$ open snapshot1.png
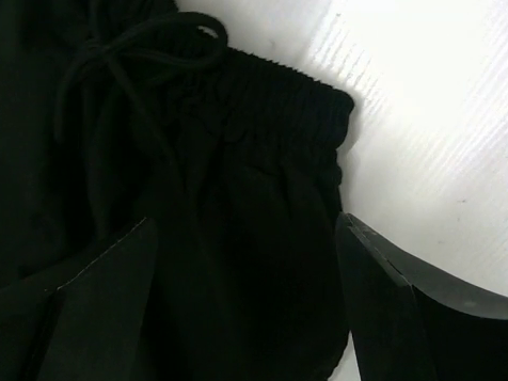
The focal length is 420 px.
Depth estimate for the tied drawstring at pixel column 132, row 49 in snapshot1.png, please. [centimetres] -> The camera is 19.2 centimeters from the tied drawstring at pixel column 132, row 49 in snapshot1.png.
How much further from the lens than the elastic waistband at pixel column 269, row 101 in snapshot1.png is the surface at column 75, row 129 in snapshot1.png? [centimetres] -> The surface at column 75, row 129 in snapshot1.png sits 3.6 centimeters further back.
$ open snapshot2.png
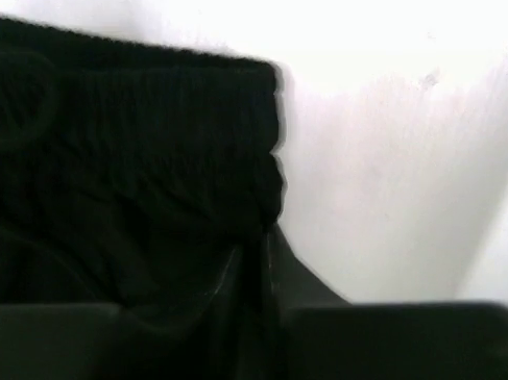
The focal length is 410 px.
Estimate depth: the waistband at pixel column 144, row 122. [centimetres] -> That's 13.3 centimeters.
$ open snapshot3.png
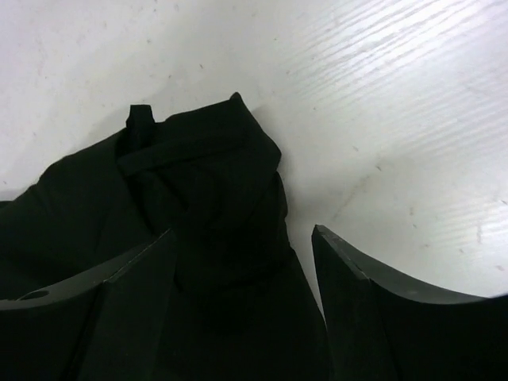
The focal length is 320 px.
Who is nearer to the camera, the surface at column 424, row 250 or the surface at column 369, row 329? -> Closer: the surface at column 369, row 329
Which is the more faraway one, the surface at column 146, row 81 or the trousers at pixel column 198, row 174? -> The surface at column 146, row 81 is farther.
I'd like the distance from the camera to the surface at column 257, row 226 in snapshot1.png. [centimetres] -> Depth: 21.2 centimeters.
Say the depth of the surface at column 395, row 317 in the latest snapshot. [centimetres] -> 6.0 centimeters.
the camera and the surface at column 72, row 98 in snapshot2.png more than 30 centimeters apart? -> Nope.
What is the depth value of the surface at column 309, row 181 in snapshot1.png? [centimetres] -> I'd estimate 20.0 centimeters.
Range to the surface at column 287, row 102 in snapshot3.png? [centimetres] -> 20.5 centimeters.
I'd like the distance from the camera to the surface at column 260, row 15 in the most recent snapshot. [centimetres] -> That's 19.8 centimeters.
